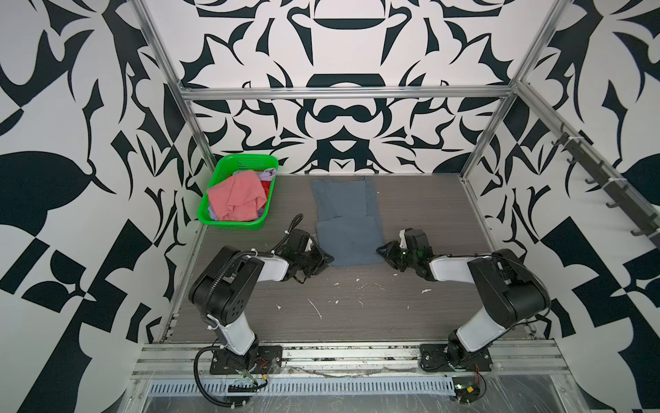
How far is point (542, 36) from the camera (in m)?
0.804
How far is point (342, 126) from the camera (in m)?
1.085
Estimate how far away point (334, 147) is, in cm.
117.4
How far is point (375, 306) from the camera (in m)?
0.859
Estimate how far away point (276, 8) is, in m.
0.767
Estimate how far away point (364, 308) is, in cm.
85.2
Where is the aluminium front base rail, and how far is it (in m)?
(154, 359), 0.766 m
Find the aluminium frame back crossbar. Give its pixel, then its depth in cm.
(434, 89), 97.7 cm
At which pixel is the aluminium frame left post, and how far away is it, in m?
(145, 19), 0.765 m
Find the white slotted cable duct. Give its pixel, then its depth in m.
(419, 384), 0.719 m
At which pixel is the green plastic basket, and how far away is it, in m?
(228, 164), 1.175 m
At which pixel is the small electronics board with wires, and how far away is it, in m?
(465, 389), 0.714 m
